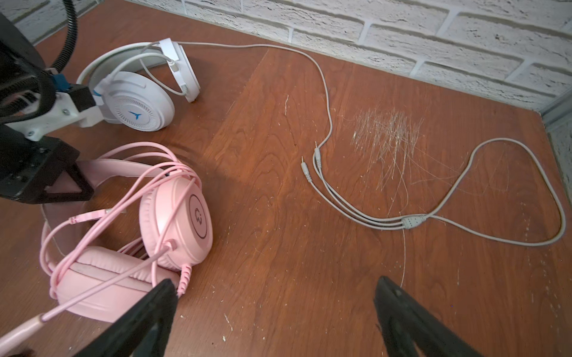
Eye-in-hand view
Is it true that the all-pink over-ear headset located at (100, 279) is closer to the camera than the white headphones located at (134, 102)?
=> Yes
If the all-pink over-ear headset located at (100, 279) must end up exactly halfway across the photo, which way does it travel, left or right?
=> Right
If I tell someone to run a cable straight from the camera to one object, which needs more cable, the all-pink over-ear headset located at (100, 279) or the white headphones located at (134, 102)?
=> The white headphones
